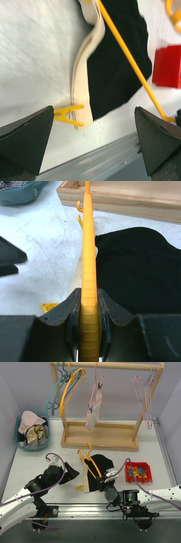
[request] Camera view: the yellow clip near (x=67, y=114) left or right of the gripper?
[reply] Hmm, left.
[request] What is the forward (approach-axis) distance from the jaw tips to the yellow clip near (x=67, y=114) in cm?
[reply] 5.1 cm or so.
